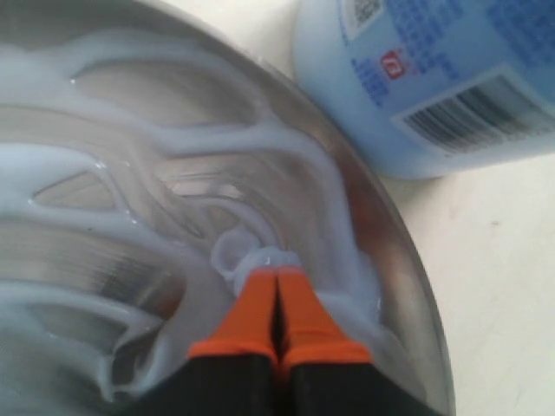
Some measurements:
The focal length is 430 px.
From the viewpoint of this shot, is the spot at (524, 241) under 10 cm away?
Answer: no
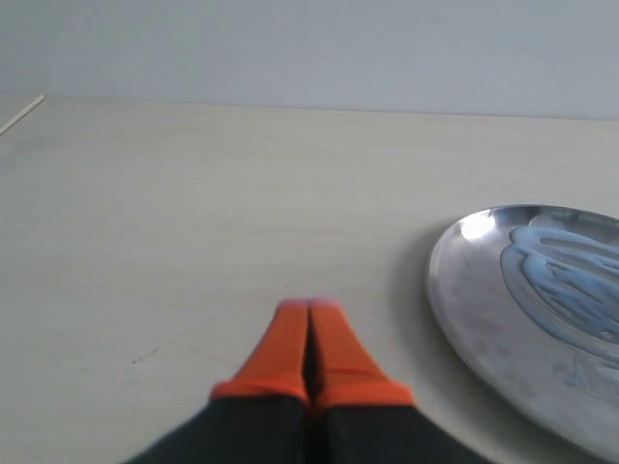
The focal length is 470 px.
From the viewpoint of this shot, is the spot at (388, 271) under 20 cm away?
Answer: no
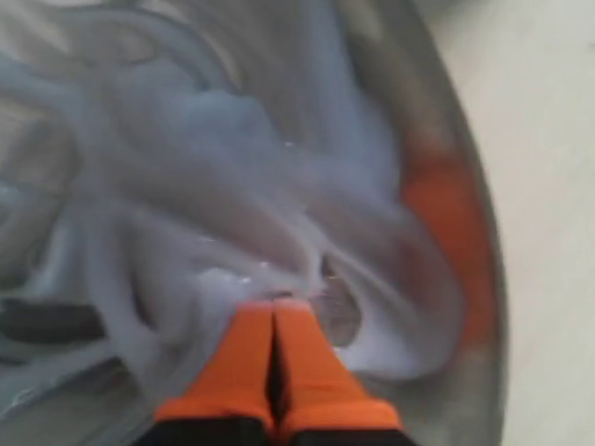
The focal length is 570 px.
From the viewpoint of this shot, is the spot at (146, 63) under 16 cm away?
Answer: yes
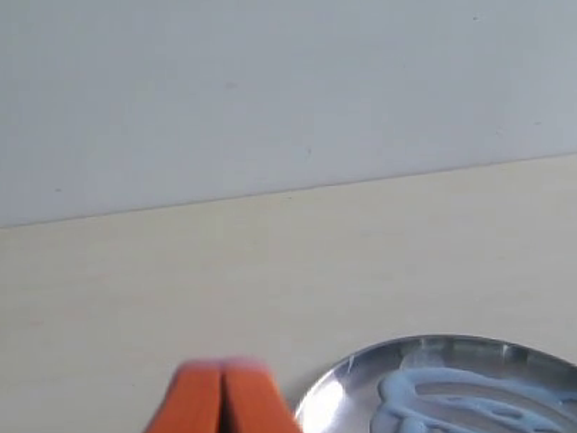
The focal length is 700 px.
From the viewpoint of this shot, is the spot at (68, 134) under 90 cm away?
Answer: yes
